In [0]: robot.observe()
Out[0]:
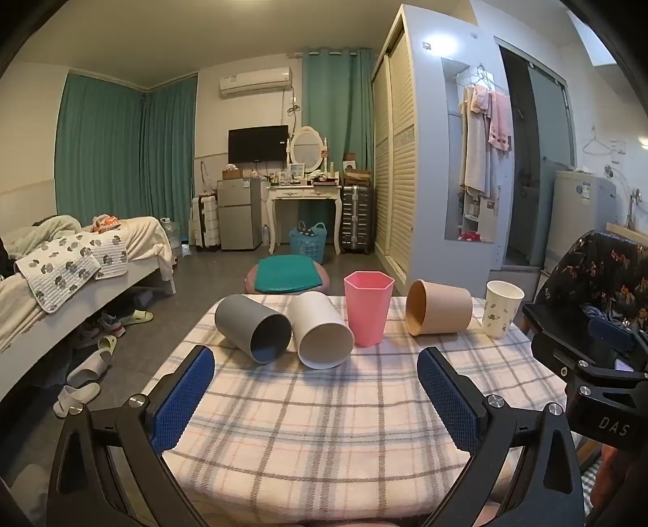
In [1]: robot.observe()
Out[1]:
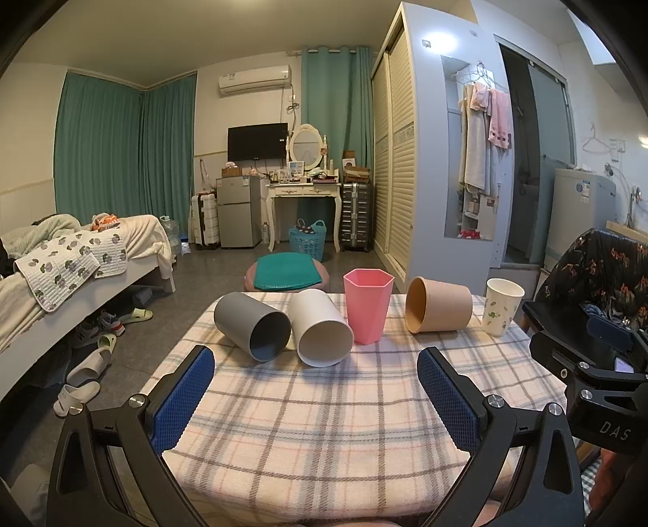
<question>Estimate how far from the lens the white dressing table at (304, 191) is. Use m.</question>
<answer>2.39</answer>
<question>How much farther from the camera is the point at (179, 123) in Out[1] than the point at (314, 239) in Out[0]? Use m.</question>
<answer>0.48</answer>
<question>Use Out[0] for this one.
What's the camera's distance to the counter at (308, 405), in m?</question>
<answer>0.25</answer>
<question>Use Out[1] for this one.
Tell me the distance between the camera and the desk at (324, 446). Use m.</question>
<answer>0.20</answer>
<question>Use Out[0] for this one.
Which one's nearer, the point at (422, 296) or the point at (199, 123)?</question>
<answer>point at (422, 296)</answer>
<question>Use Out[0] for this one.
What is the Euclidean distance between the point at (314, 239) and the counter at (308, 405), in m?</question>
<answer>1.89</answer>
